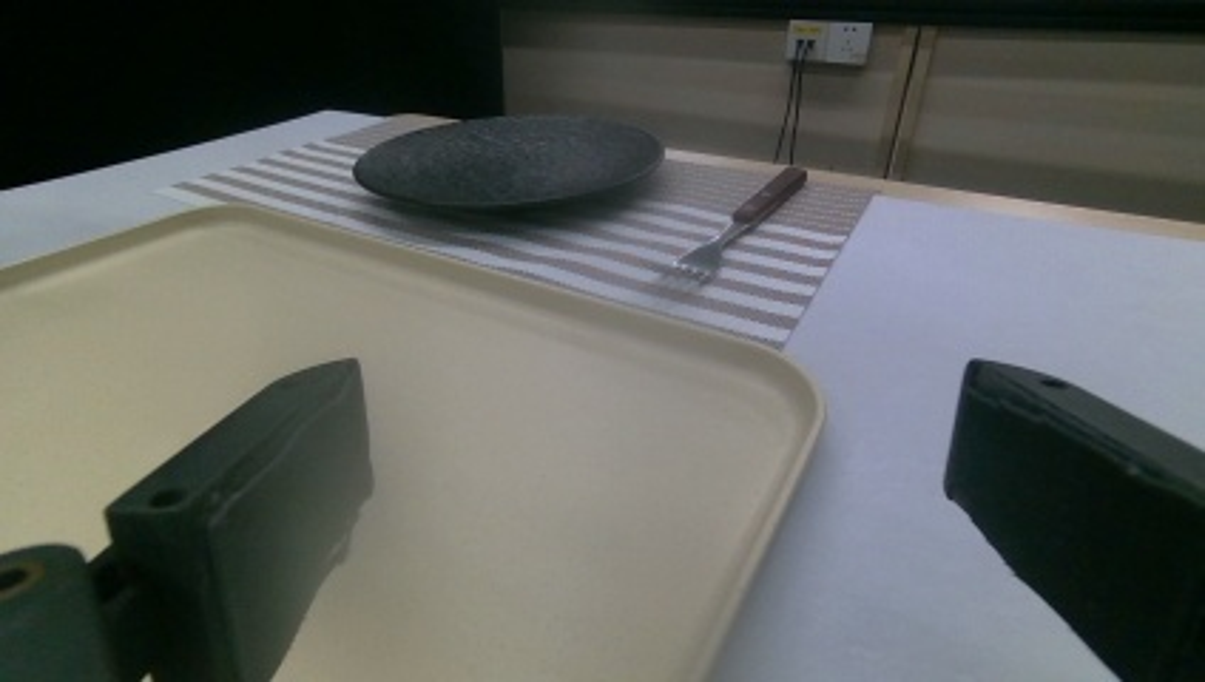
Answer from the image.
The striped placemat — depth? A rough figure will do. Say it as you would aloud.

Thirty-four centimetres

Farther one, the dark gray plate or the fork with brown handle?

The dark gray plate

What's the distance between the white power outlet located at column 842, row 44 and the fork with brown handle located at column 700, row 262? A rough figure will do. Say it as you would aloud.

One hundred twenty-seven centimetres

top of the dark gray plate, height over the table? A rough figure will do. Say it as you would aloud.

Two centimetres

